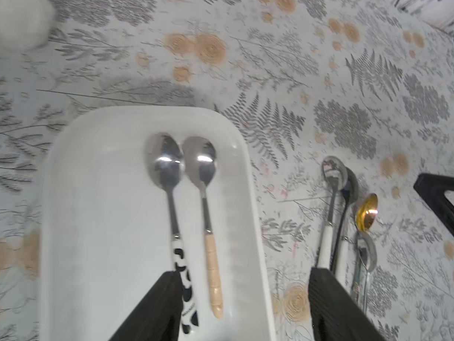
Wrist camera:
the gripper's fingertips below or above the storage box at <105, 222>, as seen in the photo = below
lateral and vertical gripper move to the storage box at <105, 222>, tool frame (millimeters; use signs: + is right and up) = -129, -85
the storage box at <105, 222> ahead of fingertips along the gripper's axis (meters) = 0.114
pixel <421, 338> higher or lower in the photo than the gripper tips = lower
